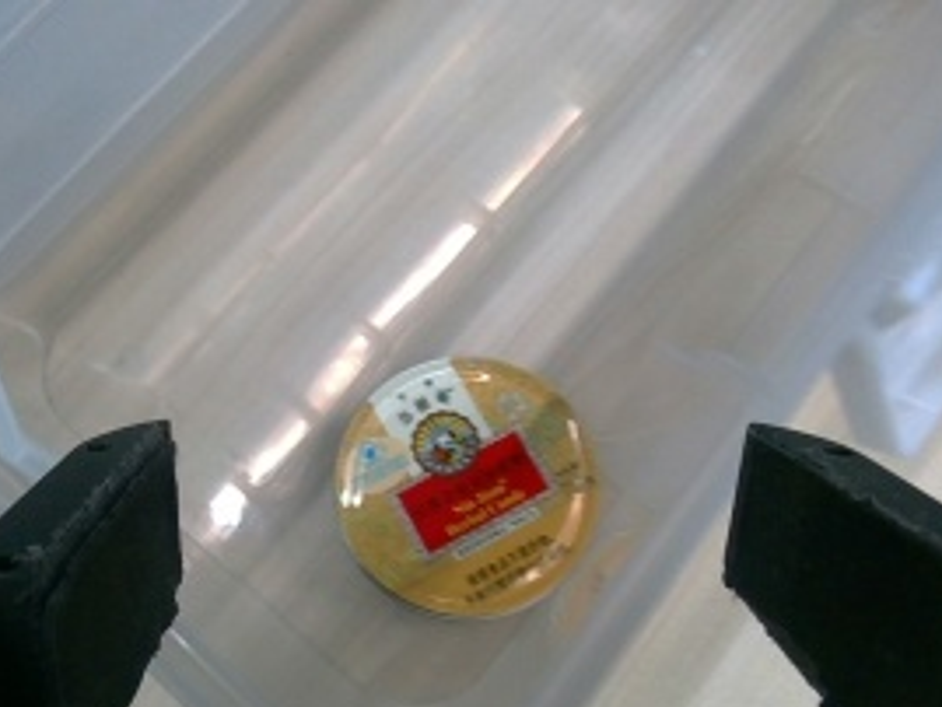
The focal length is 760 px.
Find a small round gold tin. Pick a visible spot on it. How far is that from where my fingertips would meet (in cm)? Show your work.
Where the fingertips would meet: at (453, 470), depth ~ 11.4 cm
Small round gold tin: at (463, 484), depth ~ 19.9 cm
Forward = object depth - fingertip depth = 19.9 - 11.4 = 8.5 cm
Right of the fingertips ~ 1.0 cm
Down from the fingertips ~ 0.9 cm
Straight-line distance = sqrt(forward**2 + right**2 + down**2) = sqrt(8.5**2 + 1.0**2 + 0.9**2) = 8.6 cm
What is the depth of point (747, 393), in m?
0.229
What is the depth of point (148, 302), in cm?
25.1
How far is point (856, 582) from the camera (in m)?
0.078
